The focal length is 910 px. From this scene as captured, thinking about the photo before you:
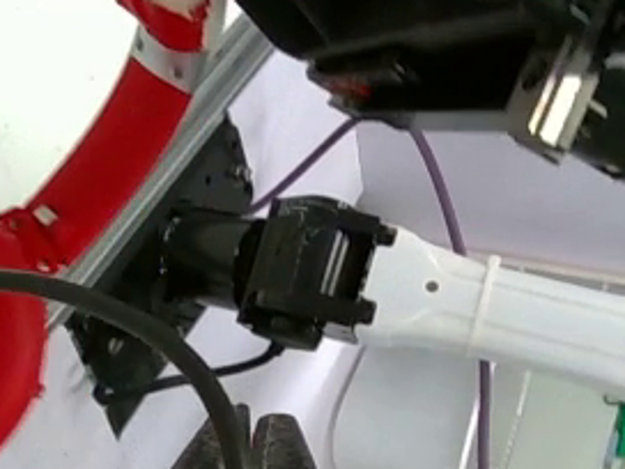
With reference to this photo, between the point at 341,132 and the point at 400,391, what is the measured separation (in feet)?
1.071

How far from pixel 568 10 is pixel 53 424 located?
1.440 ft

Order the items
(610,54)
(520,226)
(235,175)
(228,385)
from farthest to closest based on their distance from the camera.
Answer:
(520,226) → (228,385) → (235,175) → (610,54)

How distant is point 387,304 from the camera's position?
1.683 feet

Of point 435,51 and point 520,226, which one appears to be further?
point 520,226

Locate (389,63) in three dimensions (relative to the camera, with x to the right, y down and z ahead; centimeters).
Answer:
(1.6, -3.6, 19.9)

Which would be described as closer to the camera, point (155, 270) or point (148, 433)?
point (155, 270)

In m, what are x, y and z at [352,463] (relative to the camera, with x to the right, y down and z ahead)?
(0.043, 0.244, 0.946)

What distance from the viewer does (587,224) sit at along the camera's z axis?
2.761 ft

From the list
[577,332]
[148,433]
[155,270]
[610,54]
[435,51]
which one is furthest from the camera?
[148,433]

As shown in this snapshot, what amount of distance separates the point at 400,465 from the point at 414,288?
0.445m

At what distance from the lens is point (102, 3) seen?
1.663ft

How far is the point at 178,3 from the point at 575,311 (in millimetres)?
328

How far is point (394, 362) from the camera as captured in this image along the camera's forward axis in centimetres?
96.2

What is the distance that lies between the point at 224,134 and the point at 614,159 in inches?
17.86

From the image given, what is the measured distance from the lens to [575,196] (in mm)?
827

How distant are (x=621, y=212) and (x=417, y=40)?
67.9 centimetres

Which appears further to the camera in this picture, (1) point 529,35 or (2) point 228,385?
(2) point 228,385

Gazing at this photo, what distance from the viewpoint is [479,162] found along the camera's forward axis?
0.843m

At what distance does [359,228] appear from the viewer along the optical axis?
523mm

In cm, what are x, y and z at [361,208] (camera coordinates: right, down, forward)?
(5.0, -2.5, 93.4)

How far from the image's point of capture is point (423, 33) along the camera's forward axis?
18.3 cm

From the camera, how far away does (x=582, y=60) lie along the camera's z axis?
15.3cm
